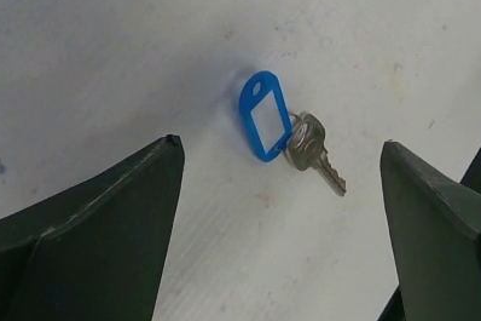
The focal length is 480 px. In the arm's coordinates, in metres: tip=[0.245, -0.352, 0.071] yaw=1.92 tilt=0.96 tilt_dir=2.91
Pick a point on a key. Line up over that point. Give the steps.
Key: pixel (311, 147)
Spot straight below the gripper: (199, 122)
Gap right in the image ≈ 0.056 m
Gap up in the image ≈ -0.017 m
Image right, in the arm's axes = (cos(yaw), sin(yaw)) = (cos(1.92), sin(1.92)) = (-0.342, 0.940)
Image up, in the arm's axes = (-sin(yaw), cos(yaw)) = (-0.940, -0.342)
Move = gap right × image right + gap up × image up = 0.056 × (-0.342, 0.940) + (-0.017) × (-0.940, -0.342) = (-0.003, 0.058) m
Goal = tip + move = (0.245, -0.352) + (-0.003, 0.058) = (0.242, -0.294) m
Length of the move = √((-0.003)² + 0.058²) = 0.058 m
Lined up to begin with (within 0.02 m)? 0.058 ≥ 0.02, so no
